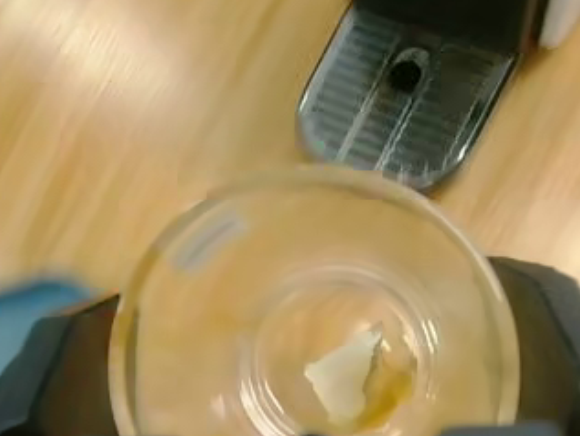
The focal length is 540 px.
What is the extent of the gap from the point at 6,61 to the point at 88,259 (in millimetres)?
152

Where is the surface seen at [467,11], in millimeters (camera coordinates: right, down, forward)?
(76, -86, 249)

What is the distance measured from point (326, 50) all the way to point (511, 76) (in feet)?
0.285

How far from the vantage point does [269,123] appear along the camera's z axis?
305 mm

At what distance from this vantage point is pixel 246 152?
303 millimetres

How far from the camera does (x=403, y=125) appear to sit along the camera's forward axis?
256mm

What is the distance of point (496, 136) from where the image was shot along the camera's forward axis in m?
0.268

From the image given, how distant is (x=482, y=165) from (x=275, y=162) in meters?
0.104

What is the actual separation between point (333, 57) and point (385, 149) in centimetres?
5.5

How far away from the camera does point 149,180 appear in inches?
12.36

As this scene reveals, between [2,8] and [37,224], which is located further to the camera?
[2,8]

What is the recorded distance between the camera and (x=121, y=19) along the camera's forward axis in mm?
358

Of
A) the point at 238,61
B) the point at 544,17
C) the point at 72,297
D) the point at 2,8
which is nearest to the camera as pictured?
the point at 544,17

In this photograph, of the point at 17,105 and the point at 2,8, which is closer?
the point at 17,105

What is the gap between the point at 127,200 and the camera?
31.4 centimetres

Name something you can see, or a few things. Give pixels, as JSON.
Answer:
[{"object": "glass cup", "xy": [260, 290]}, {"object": "faint amber trace", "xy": [385, 391]}]

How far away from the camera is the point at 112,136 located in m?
0.331

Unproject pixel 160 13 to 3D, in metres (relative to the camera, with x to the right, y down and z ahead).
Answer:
(-0.076, -0.117, 0.351)
